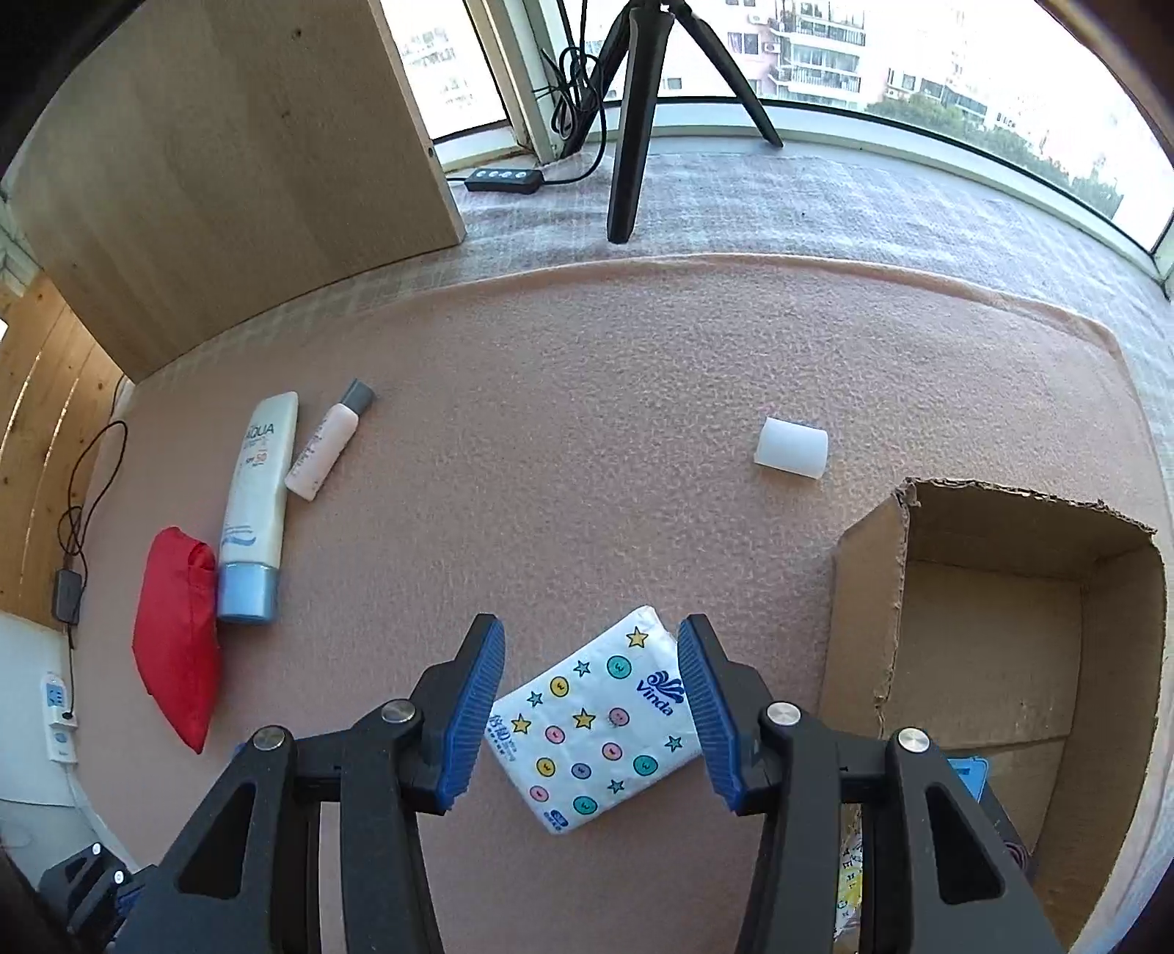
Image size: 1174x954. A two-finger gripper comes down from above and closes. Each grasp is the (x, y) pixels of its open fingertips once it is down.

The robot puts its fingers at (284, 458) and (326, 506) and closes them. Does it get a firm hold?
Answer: No

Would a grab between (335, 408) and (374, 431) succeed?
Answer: Yes

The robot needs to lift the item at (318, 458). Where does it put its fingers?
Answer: [[315, 423], [360, 472]]

